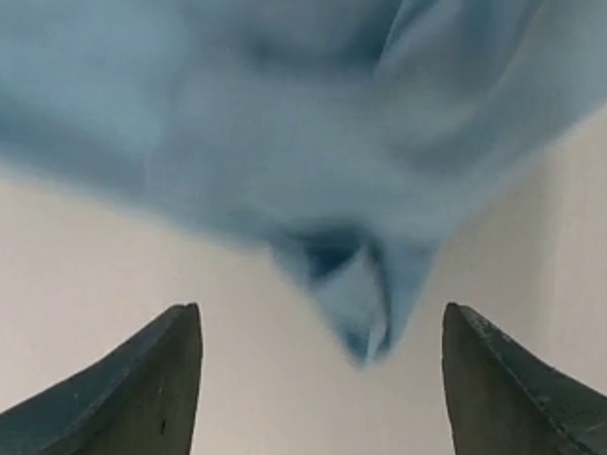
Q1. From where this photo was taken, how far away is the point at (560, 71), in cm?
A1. About 23.8 centimeters.

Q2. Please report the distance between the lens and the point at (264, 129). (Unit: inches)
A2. Its depth is about 11.2 inches.

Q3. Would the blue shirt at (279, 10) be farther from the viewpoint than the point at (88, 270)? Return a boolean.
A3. False

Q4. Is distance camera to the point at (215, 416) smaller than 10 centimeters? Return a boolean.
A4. False

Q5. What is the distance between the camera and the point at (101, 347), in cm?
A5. 33.0 centimeters or so.

